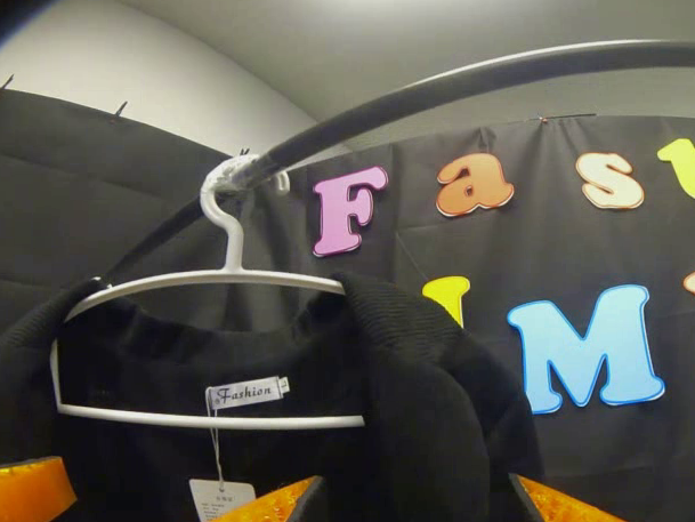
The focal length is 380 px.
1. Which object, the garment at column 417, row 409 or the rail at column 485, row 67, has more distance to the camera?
That's the garment.
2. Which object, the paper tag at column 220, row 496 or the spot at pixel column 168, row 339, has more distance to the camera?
That's the spot at pixel column 168, row 339.
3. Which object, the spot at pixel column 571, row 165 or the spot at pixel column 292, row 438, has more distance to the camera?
That's the spot at pixel column 571, row 165.
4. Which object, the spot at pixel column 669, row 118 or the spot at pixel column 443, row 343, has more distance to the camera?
That's the spot at pixel column 669, row 118.
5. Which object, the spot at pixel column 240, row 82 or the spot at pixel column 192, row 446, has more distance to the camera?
That's the spot at pixel column 240, row 82.
